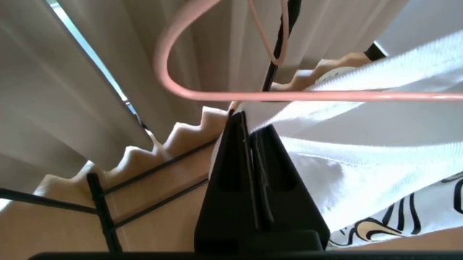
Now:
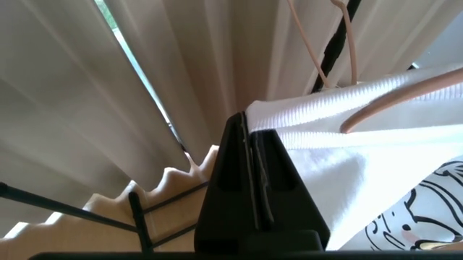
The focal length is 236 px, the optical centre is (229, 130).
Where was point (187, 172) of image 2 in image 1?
[150, 150]
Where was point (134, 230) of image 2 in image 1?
[94, 212]
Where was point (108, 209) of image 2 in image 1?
[64, 190]
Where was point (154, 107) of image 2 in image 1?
[105, 81]
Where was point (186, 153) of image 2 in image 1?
[147, 131]
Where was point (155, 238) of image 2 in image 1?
[117, 219]
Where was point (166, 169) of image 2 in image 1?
[127, 148]
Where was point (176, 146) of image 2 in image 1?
[137, 124]
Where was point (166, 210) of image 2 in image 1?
[128, 190]
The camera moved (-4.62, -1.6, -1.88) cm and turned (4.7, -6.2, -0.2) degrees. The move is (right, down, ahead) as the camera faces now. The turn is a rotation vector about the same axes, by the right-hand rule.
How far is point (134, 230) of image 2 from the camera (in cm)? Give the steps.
Match in image 1: (94, 212)
Lens distortion: small
Without the rotation = (94, 212) rotated by (-4.7, 6.2, 0.2) degrees = (122, 229)
Parallax in x = 122 - 134 = -12 px
Pixels from centre = 122 - 229 = -107 px
Depth = (focal length * move right - pixels from centre * move ahead) / parallax = (236 * (-4.62) - (-107) * (-1.88)) / (-12) = (-1090.32 - 201.16) / (-12) = -1291.48 / (-12) = 107.6 cm
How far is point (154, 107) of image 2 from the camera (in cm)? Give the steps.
Match in image 1: (105, 81)
Lens distortion: small
Without the rotation = (105, 81) rotated by (-4.7, 6.2, 0.2) degrees = (137, 102)
Parallax in x = 137 - 154 = -17 px
Pixels from centre = 137 - 229 = -92 px
Depth = (focal length * move right - pixels from centre * move ahead) / parallax = (236 * (-4.62) - (-92) * (-1.88)) / (-17) = (-1090.32 - 172.96) / (-17) = -1263.28 / (-17) = 74.3 cm
